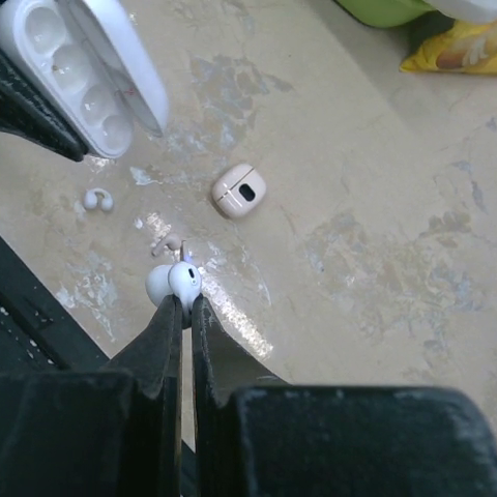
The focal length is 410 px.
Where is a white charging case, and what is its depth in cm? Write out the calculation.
Position in the image: (78, 49)
Edges: (49, 98), (132, 26)
Apparent size = √((132 - 49)² + (98 - 26)²) = 110 px
Real size ≈ 3.8 cm
Depth = focal length × real size / apparent size = 410 × 3.8 / 110 = 14.2 cm
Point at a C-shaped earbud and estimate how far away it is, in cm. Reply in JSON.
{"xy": [90, 202], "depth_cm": 39.0}
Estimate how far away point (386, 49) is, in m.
0.476
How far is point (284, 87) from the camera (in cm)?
44.7
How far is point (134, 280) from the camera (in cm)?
40.3
